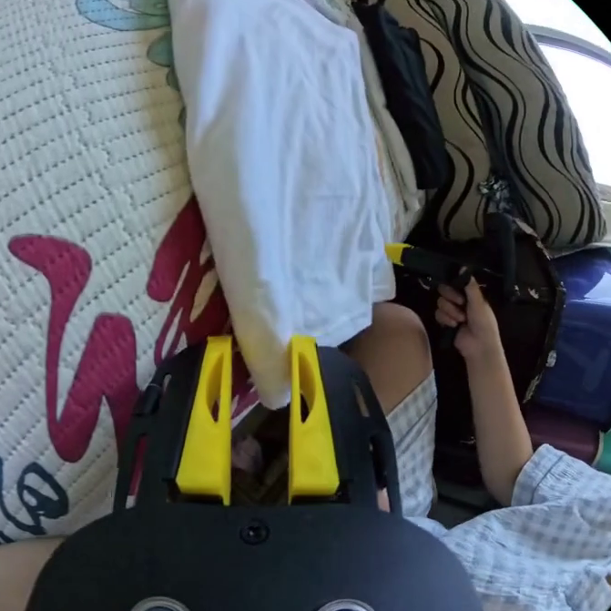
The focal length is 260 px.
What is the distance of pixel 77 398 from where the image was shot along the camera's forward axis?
0.240 ft

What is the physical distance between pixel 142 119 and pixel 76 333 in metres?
0.103

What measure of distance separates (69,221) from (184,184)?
0.191ft

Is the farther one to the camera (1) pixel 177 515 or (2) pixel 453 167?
(2) pixel 453 167

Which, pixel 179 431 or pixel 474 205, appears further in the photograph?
pixel 474 205

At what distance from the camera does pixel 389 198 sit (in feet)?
1.239

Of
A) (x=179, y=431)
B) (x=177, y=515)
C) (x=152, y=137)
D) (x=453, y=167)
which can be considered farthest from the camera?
(x=453, y=167)

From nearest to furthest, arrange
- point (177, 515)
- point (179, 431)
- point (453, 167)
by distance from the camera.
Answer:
point (177, 515) < point (179, 431) < point (453, 167)

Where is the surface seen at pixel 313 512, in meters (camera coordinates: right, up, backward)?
(0.004, -0.045, -0.046)

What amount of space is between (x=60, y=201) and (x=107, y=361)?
0.070m

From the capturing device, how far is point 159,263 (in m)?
0.104

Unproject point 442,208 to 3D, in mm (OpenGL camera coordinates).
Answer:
(388, 274, -648)

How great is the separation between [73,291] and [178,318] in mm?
52

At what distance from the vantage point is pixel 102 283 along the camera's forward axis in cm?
8.3

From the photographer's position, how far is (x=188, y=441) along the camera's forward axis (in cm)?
6.3

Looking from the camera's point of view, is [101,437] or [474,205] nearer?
[101,437]

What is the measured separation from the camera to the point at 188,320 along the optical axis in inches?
4.68

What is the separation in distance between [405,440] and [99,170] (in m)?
0.349

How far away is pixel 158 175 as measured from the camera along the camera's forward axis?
0.099m

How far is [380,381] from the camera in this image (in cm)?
27.2

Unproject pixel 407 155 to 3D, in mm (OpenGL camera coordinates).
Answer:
(178, 251, -378)

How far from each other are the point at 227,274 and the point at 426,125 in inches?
17.33

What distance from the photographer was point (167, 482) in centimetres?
5.1
